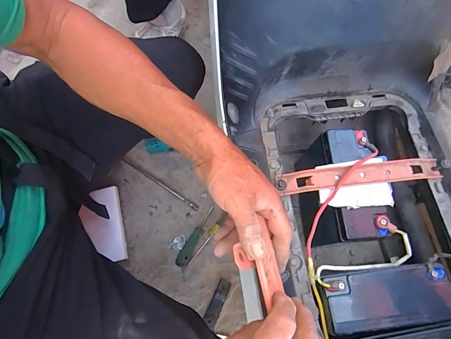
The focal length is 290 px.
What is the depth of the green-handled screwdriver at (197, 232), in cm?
72.6
